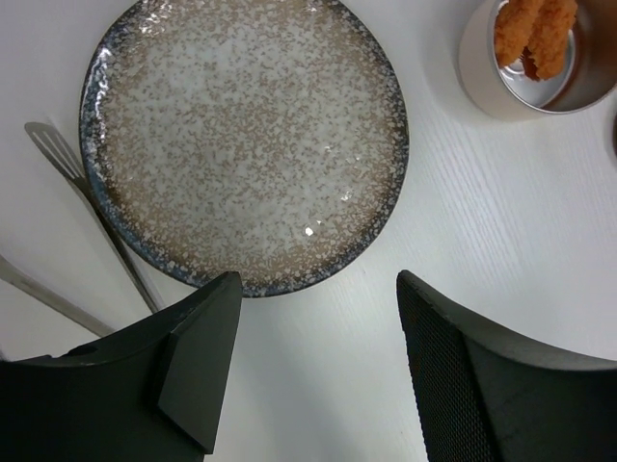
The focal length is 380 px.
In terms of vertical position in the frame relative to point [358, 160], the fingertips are further down.
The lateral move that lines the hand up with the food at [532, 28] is 7 inches right.
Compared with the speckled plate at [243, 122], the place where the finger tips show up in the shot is lower.
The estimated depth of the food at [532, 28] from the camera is 12 inches.
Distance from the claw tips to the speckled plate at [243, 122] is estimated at 9 inches.
